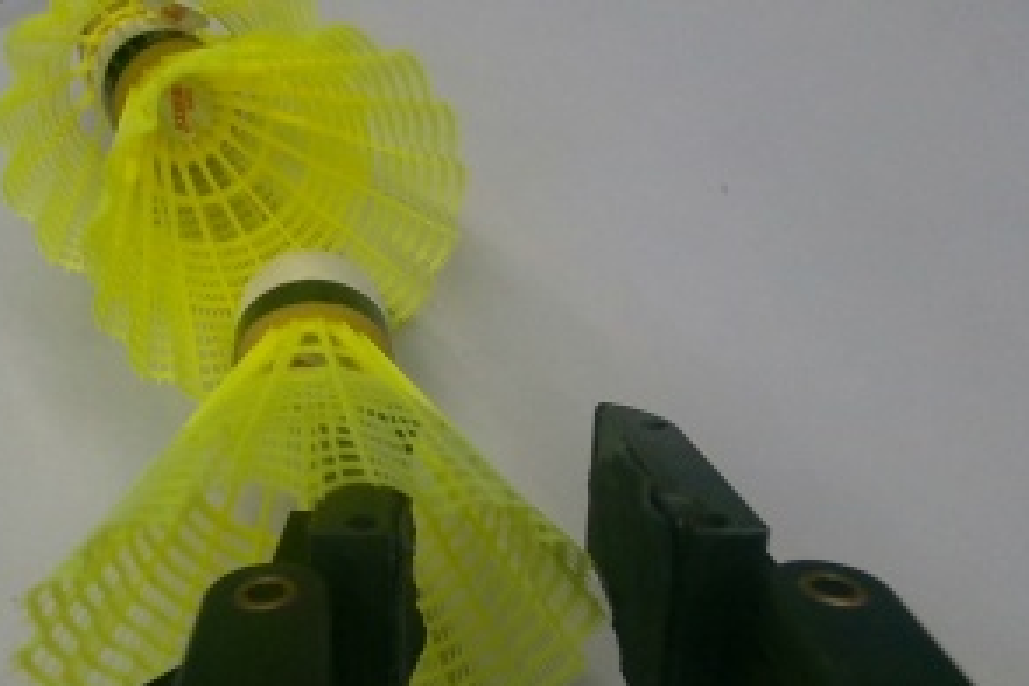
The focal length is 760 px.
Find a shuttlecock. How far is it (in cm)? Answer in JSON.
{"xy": [239, 148], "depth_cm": 15.0}
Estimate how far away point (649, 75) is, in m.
0.198
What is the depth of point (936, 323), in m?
0.157
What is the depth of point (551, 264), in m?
0.164
